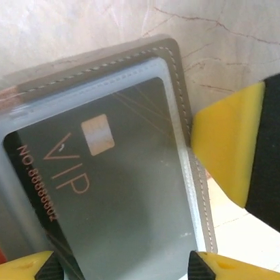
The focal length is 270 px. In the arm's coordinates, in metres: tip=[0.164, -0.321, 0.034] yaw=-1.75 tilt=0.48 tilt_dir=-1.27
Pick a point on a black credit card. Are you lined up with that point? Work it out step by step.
Black credit card: at (114, 205)
Going straight down, the gripper lands at: (118, 255)
Offset right in the image ≈ -0.002 m
Offset up in the image ≈ 0.020 m
Image right, in the arm's axes = (cos(yaw), sin(yaw)) = (cos(-1.75), sin(-1.75)) = (-0.178, -0.984)
Image up, in the arm's axes = (-sin(yaw), cos(yaw)) = (0.984, -0.178)
Move = offset right · image right + offset up · image up = -0.002 · (-0.178, -0.984) + 0.020 · (0.984, -0.178) = (0.020, -0.002) m
New position = tip + move = (0.164, -0.321) + (0.020, -0.002) = (0.184, -0.323) m
Distance to move = √(0.020² + (-0.002)²) = 0.02010 m
Lined up (within 0.02 m)? 0.02010 ≥ 0.02, so no
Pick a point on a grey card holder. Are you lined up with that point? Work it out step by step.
Grey card holder: at (181, 71)
Going straight down, the gripper lands at: (118, 255)
Offset right in the image ≈ 0.031 m
Offset up in the image ≈ 0.067 m
Image right, in the arm's axes = (cos(yaw), sin(yaw)) = (cos(-1.75), sin(-1.75)) = (-0.178, -0.984)
Image up, in the arm's axes = (-sin(yaw), cos(yaw)) = (0.984, -0.178)
Move = offset right · image right + offset up · image up = 0.031 · (-0.178, -0.984) + 0.067 · (0.984, -0.178) = (0.060, -0.042) m
New position = tip + move = (0.164, -0.321) + (0.060, -0.042) = (0.224, -0.363) m
Distance to move = √(0.060² + (-0.042)²) = 0.073 m
Lined up (within 0.02 m)? 0.073 ≥ 0.02, so no
